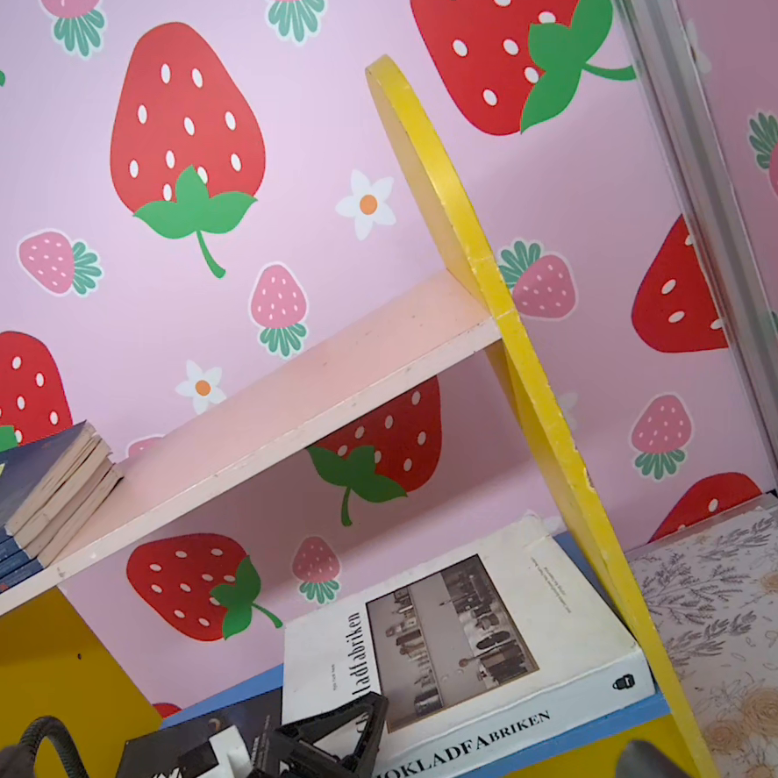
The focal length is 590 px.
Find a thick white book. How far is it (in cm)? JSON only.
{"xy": [489, 641], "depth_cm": 44.2}
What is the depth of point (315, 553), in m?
0.782
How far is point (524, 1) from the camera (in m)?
0.543
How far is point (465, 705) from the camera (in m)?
0.409
